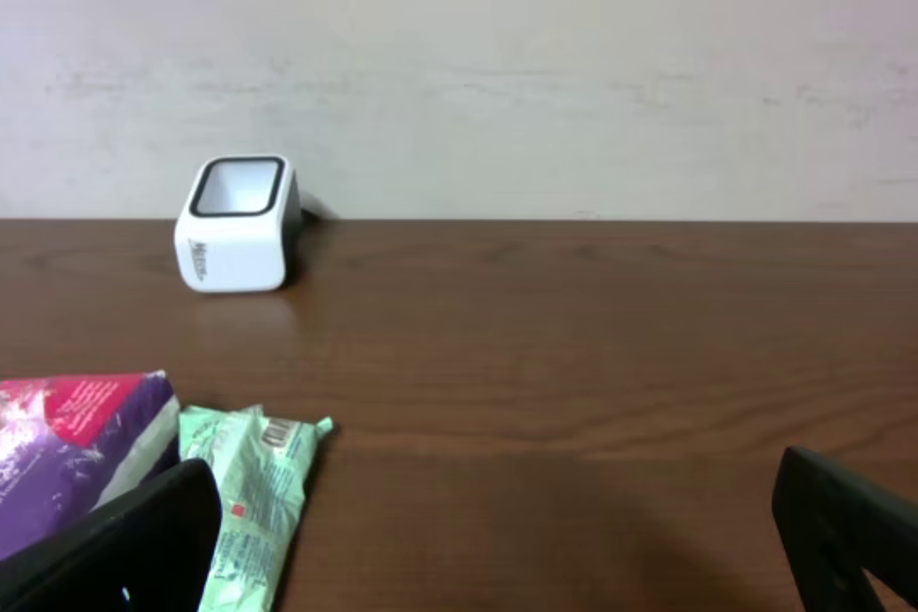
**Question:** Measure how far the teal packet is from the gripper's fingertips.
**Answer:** From the fingertips, the distance to the teal packet comes to 22.3 centimetres.

